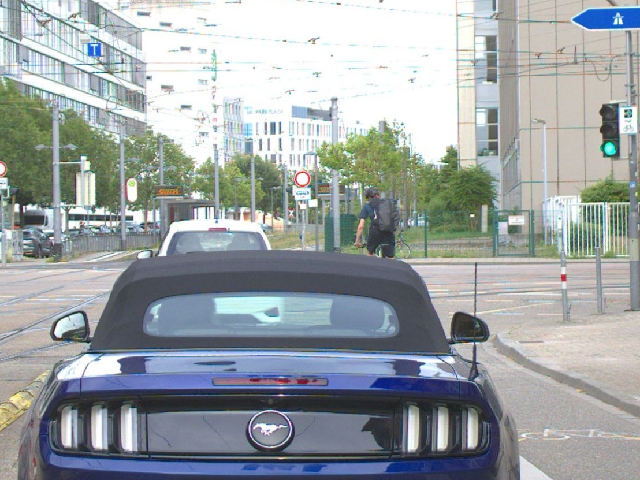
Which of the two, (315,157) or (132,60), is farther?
(315,157)

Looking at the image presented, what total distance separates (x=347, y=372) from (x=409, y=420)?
478mm

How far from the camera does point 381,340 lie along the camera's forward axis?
323 inches

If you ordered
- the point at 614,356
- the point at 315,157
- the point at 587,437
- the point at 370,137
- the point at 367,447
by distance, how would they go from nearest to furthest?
1. the point at 367,447
2. the point at 587,437
3. the point at 614,356
4. the point at 315,157
5. the point at 370,137

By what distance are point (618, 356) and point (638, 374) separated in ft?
8.88

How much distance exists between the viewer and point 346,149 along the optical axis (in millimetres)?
77718

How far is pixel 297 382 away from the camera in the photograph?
6646 millimetres

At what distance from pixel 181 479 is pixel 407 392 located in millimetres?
853

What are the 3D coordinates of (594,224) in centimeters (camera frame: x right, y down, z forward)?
(989, -55, 7141)

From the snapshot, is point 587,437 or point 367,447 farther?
point 587,437

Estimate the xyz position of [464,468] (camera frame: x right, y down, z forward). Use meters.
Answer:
(0.49, 0.77, 6.68)

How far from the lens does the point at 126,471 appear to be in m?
6.57

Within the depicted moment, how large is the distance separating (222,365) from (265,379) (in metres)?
0.23

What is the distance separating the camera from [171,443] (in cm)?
667

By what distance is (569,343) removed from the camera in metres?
23.1

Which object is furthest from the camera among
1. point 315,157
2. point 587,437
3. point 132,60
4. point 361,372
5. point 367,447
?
point 315,157

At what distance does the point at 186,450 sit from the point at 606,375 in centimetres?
1272

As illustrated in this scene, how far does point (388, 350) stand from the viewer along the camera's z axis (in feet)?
23.7

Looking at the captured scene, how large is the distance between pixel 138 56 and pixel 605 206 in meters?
30.7

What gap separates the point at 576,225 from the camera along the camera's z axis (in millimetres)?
70896

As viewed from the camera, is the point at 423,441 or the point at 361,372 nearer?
the point at 423,441

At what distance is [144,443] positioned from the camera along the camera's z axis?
6704 mm

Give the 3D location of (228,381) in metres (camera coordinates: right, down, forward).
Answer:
(-0.31, 0.48, 6.71)
